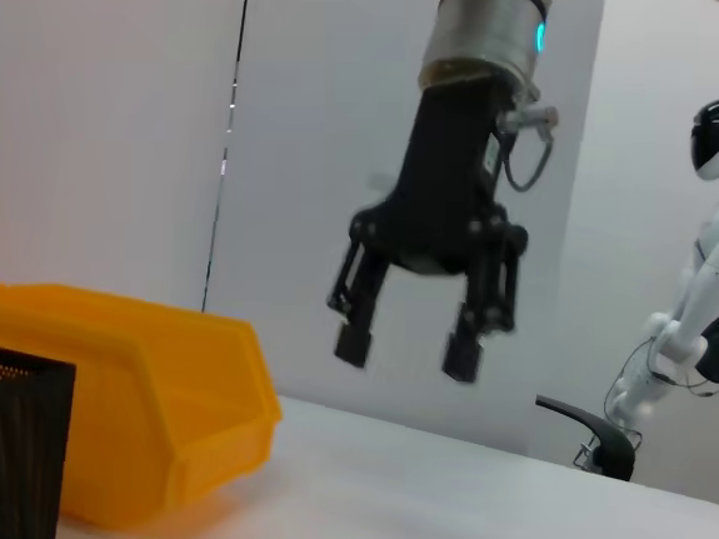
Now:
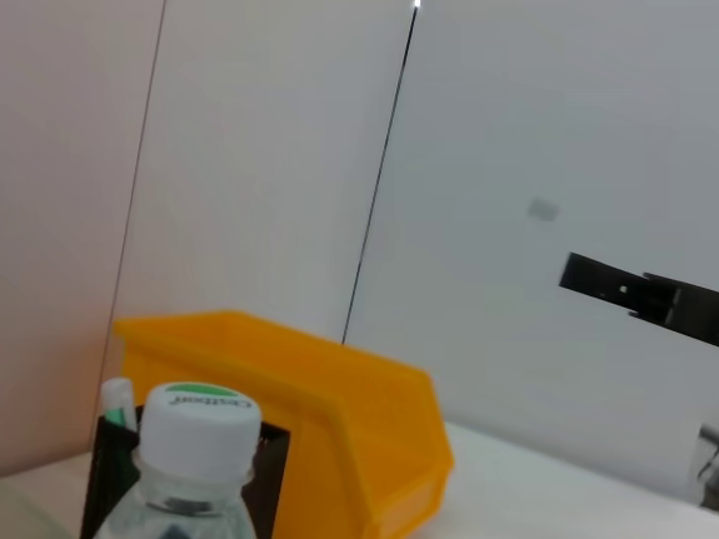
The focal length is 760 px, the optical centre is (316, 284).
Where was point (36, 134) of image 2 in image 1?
out of view
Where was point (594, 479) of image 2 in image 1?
[441, 444]
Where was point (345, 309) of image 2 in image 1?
[199, 301]
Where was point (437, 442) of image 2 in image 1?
[262, 395]
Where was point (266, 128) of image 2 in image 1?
[91, 104]
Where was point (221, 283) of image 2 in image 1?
[49, 264]
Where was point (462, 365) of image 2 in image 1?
[315, 348]
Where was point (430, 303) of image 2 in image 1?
[282, 288]
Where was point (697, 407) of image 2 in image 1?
[532, 367]
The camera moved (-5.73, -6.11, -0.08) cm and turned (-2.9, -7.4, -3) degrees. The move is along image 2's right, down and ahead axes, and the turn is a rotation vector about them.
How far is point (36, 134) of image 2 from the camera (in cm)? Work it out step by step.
In image 1: out of view, so can't triangulate
Depth by eye ≈ 49.6 cm
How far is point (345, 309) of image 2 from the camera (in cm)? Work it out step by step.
In image 1: (199, 301)
Lens distortion: small
With the camera's turn undone = (199, 301) rotated by (2.9, 7.4, 3) degrees = (298, 259)
Shift in y = 259 − 309 = -50 px
Pixels from centre = 259 − 284 = -25 px
Depth = (focal length × move down − pixels from centre × move ahead) / shift = (760 × (-6.11) − (-25) × (-0.08)) / (-50) = (-4643.6 − 2) / (-50) = -4645.6 / (-50) = 92.9 cm
